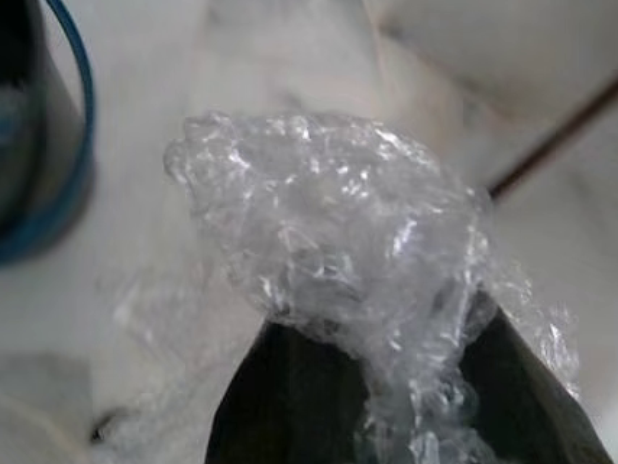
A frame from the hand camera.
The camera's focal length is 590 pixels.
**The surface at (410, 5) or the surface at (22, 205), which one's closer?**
the surface at (22, 205)

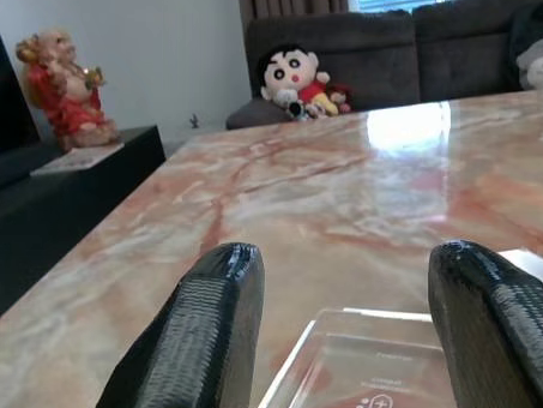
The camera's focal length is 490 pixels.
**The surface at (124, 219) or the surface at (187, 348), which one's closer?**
the surface at (187, 348)

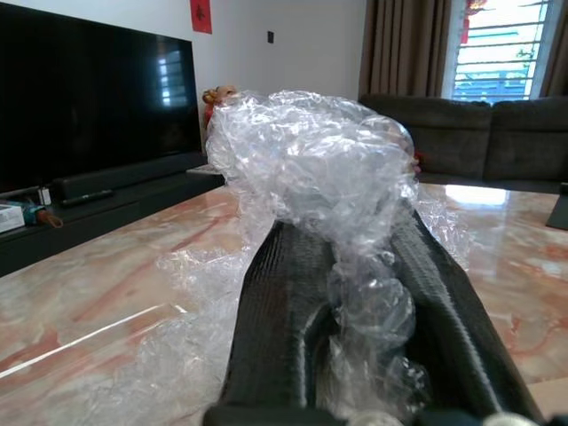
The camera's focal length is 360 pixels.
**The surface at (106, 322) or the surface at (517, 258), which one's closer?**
the surface at (106, 322)

